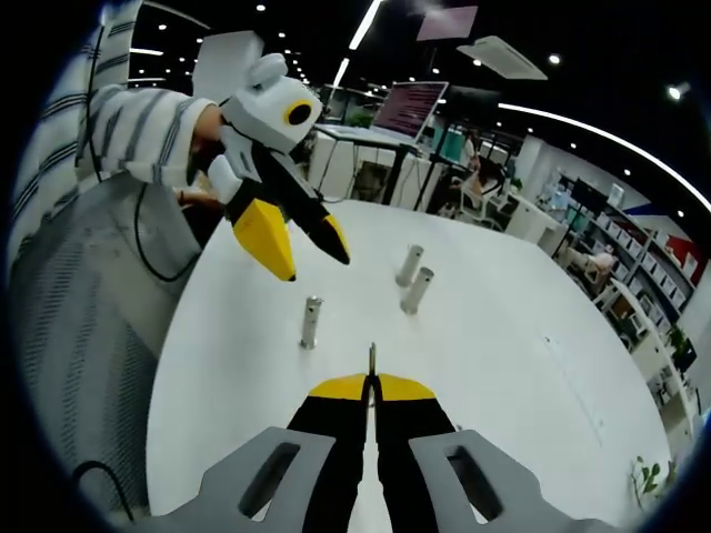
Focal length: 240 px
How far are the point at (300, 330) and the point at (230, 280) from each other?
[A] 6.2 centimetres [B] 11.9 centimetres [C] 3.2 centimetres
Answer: B
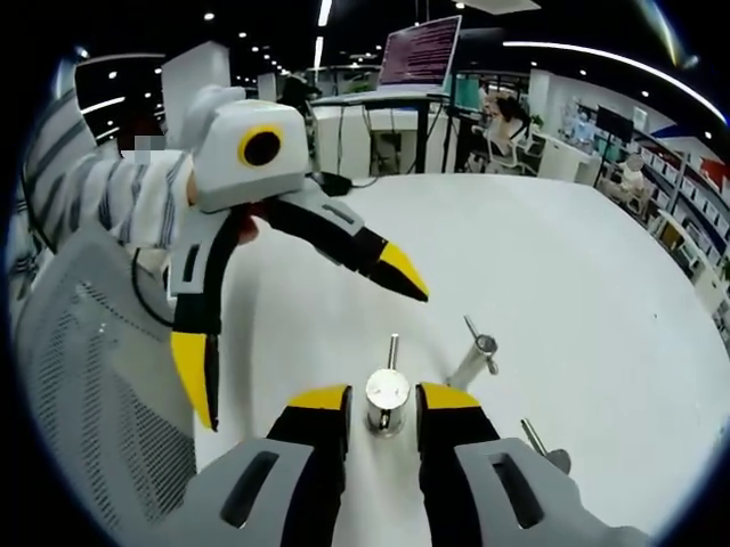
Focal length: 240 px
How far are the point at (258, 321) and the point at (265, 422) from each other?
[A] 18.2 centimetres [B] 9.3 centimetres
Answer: B
